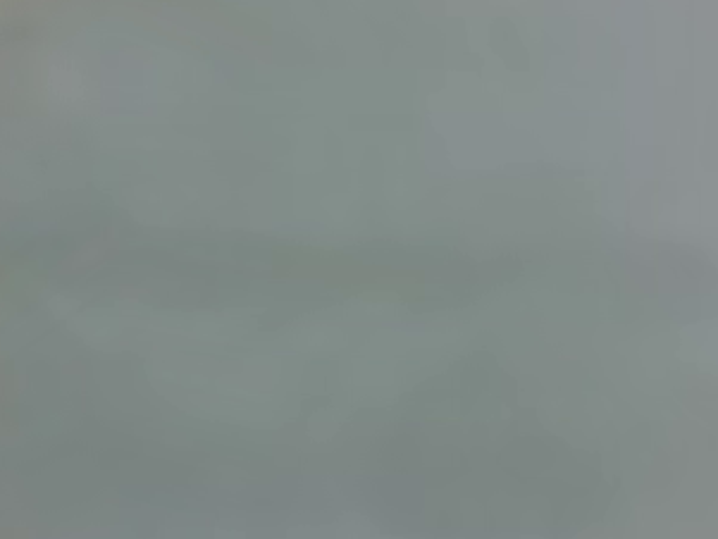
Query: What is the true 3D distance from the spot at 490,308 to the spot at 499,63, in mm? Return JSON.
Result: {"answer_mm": 121}
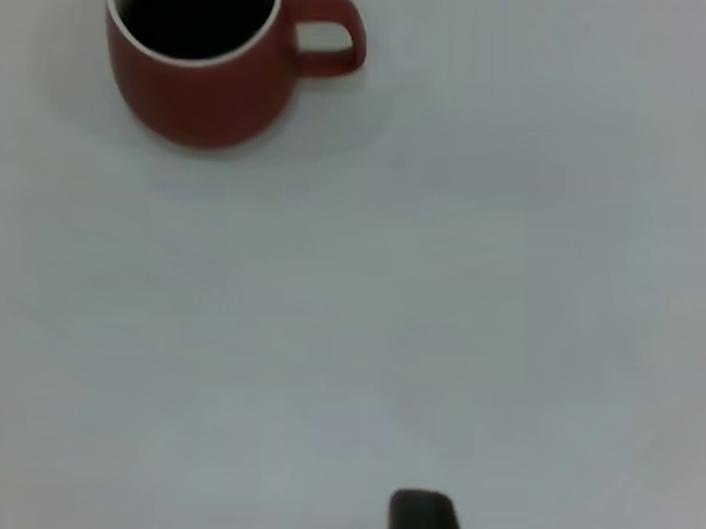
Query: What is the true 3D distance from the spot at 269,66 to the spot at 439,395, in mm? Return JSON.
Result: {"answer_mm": 182}
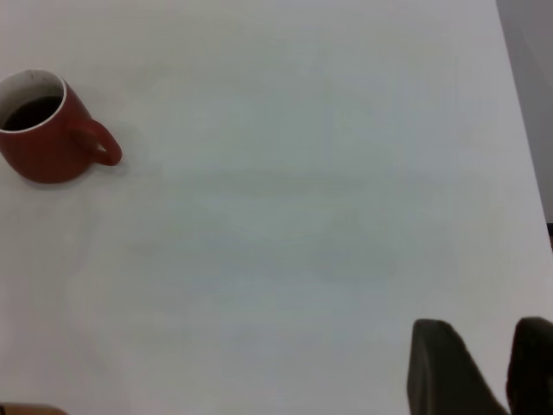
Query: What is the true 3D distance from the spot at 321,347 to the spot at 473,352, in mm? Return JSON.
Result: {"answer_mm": 137}
